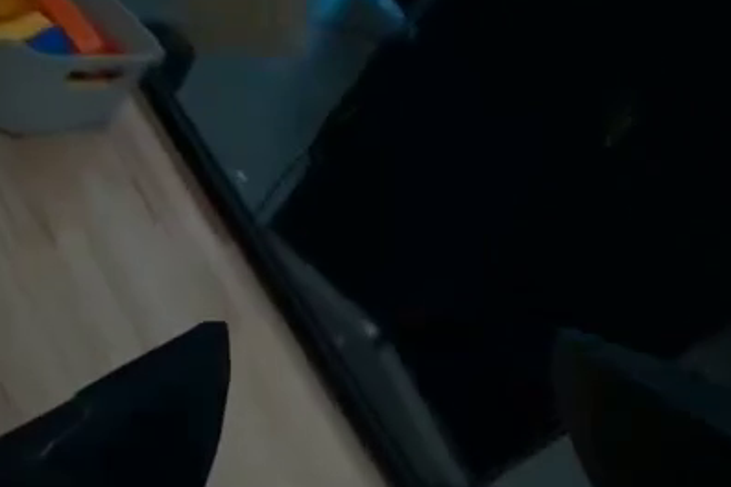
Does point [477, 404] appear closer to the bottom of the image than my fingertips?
yes
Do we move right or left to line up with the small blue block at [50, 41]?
left
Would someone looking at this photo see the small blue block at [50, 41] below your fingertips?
no
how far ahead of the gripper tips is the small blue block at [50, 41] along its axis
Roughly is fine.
approx. 38 cm
